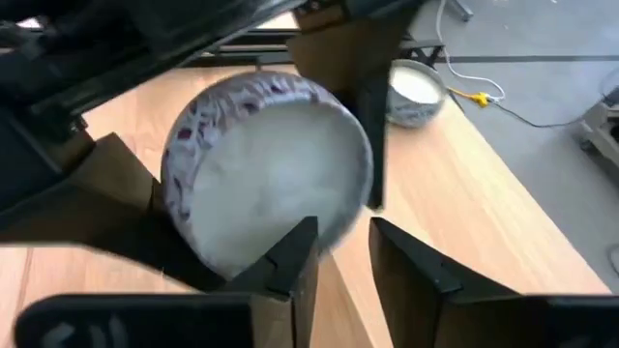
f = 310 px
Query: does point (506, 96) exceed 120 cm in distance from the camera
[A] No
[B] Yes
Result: B
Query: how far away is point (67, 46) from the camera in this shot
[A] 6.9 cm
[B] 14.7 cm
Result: A
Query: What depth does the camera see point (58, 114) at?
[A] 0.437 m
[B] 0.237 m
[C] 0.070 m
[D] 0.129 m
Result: C
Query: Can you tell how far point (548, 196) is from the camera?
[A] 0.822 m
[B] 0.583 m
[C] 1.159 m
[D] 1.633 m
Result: D
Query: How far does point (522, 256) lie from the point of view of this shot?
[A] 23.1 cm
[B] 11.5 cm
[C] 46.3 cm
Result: A
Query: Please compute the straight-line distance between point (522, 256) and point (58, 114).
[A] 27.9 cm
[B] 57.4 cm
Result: A
